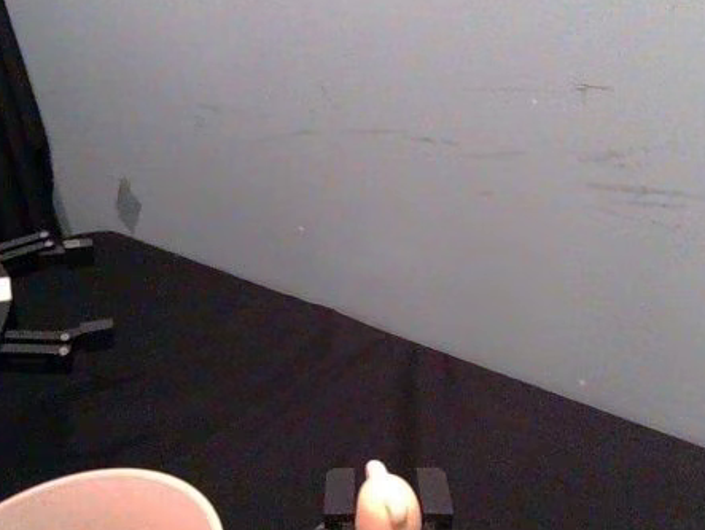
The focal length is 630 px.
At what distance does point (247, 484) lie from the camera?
39.5 centimetres

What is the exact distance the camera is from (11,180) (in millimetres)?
938

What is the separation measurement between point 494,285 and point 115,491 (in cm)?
30.2

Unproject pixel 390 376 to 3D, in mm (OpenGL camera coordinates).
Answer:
(31, -89, -497)

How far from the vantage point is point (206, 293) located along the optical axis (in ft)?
2.212

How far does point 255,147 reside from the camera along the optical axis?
621 mm

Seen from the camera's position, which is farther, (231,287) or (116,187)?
(116,187)

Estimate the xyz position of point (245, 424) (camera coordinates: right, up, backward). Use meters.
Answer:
(-0.078, -0.116, -0.454)

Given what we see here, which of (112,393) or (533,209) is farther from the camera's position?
(112,393)

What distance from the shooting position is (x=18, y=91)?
91.1 centimetres

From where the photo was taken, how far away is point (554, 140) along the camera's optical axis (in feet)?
1.346

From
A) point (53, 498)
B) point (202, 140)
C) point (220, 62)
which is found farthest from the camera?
point (202, 140)

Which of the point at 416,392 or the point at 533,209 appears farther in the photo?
the point at 416,392

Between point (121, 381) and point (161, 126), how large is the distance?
32.6 centimetres

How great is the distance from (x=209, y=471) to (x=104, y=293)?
357mm

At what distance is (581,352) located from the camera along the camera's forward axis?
1.466ft

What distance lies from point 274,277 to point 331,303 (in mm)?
85

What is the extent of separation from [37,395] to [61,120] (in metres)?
0.515

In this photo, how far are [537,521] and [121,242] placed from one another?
66.9cm

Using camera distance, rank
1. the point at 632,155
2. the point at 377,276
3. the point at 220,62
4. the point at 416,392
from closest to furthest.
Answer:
the point at 632,155 → the point at 416,392 → the point at 377,276 → the point at 220,62

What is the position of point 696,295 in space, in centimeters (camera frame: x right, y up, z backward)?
(21.0, -1.9, -37.9)

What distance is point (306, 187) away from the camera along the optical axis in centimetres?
59.1

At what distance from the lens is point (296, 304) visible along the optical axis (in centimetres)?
63.1
